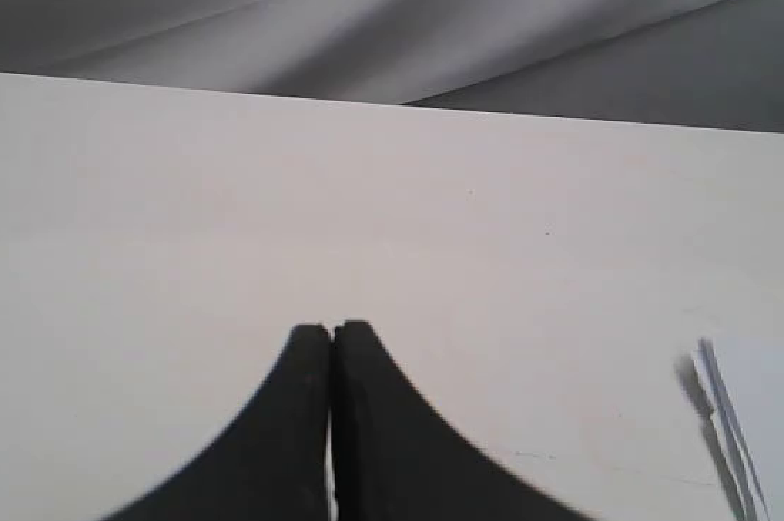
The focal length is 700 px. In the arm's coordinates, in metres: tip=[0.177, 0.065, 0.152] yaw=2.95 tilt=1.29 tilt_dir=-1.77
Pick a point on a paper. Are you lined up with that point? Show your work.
Paper: pixel (744, 433)
Spot straight below the gripper: below the image
Offset right in the image: about 0.201 m
Offset up in the image: about 0.128 m
Image right, in the arm's axes = (cos(yaw), sin(yaw)) = (cos(2.95), sin(2.95)) = (-0.982, 0.190)
Image up, in the arm's axes = (-sin(yaw), cos(yaw)) = (-0.190, -0.982)
Move = offset right * image right + offset up * image up = 0.201 * (-0.982, 0.190) + 0.128 * (-0.190, -0.982) = (-0.222, -0.088) m
Goal = tip + move = (0.177, 0.065) + (-0.222, -0.088) = (-0.045, -0.023) m
Length of the move = sqrt((-0.222)^2 + (-0.088)^2) = 0.239 m
Lined up (within 0.02 m)? 0.239 >= 0.02, so no
